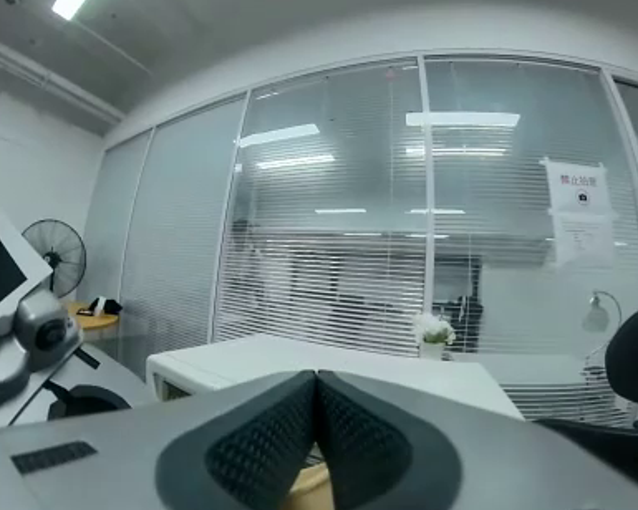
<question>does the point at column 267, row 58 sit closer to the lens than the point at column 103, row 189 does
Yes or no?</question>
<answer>yes</answer>
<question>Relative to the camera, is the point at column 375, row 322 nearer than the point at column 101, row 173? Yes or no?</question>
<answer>yes</answer>
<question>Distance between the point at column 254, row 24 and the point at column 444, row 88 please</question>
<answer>1.78 m</answer>
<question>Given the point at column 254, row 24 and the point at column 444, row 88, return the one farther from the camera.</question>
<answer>the point at column 254, row 24</answer>
